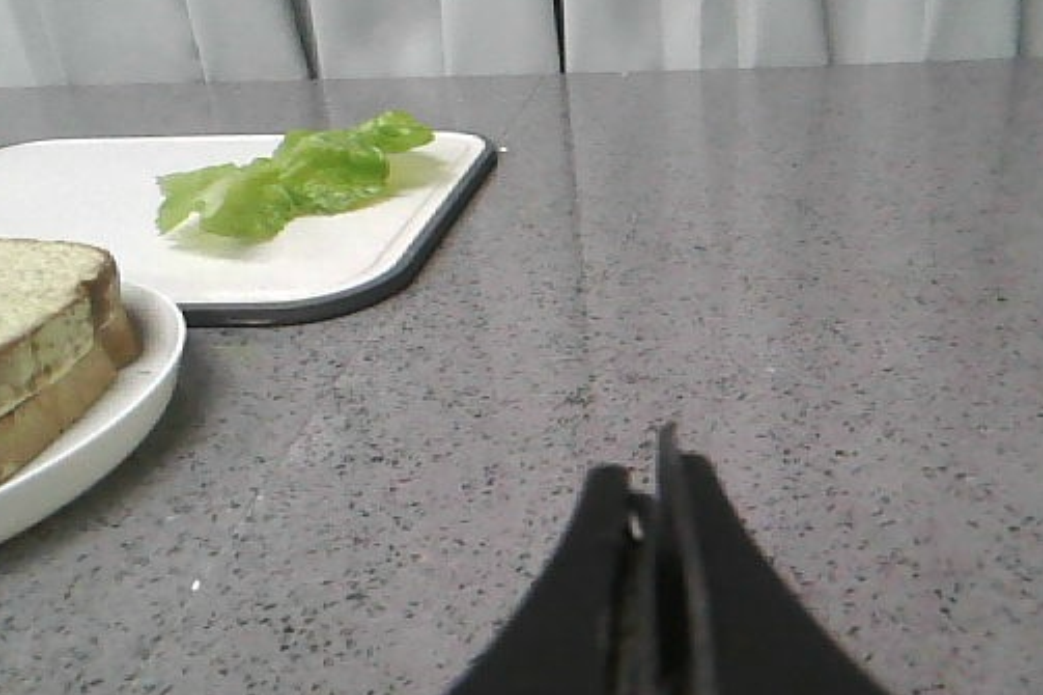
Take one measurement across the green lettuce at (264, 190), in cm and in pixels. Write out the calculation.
True span ≈ 13.6 cm
Endpoints: (159, 226), (432, 133)
Apparent span = √((432 − 159)² + (226 − 133)²) = 288 px
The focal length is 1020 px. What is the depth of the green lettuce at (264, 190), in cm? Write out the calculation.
Depth = focal length × true span ÷ apparent span = 1020 × 13.6 ÷ 288 = 48.2 cm
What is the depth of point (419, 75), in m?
0.792
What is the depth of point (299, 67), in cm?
79.3
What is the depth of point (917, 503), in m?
0.274
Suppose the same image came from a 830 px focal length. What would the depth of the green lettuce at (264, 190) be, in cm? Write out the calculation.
Depth = focal length × true span ÷ apparent span = 830 × 13.6 ÷ 288 = 39.2 cm
